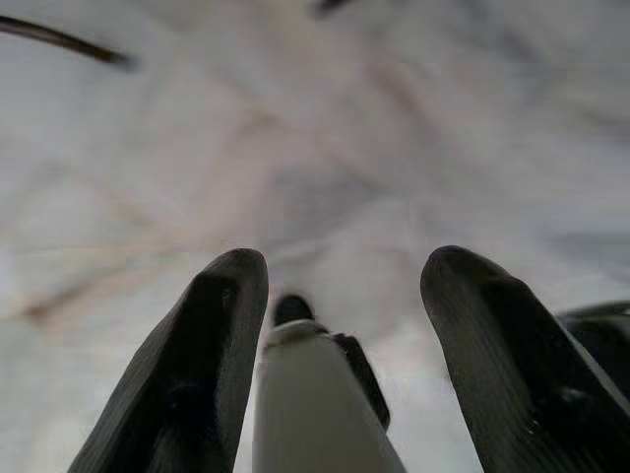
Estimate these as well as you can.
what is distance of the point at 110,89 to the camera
about 74.3 centimetres

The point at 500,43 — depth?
about 80.3 centimetres

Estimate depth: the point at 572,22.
about 81.5 centimetres

